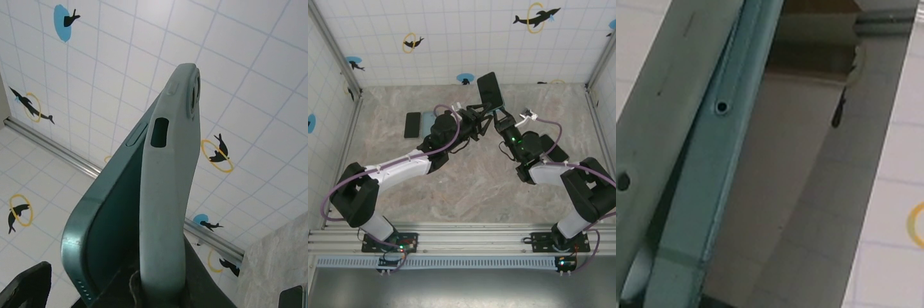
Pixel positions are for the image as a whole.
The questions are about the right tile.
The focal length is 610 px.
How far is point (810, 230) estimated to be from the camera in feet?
0.369

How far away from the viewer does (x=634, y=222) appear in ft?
0.259

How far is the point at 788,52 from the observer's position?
0.088 m

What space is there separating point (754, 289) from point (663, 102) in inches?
1.34

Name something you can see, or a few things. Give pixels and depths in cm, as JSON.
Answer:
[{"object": "case", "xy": [691, 67], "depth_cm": 8.1}]

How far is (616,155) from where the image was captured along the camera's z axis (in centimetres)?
8.2

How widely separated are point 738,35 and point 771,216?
0.096 ft

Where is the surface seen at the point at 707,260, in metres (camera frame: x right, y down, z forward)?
(-0.008, 0.013, 0.078)

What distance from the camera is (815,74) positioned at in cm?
9.8

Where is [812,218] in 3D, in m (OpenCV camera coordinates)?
(0.008, 0.012, 0.112)

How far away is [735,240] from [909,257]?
62.0cm

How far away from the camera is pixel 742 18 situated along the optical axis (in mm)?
81

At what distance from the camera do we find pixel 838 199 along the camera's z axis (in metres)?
0.121

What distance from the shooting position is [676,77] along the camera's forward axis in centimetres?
8.1
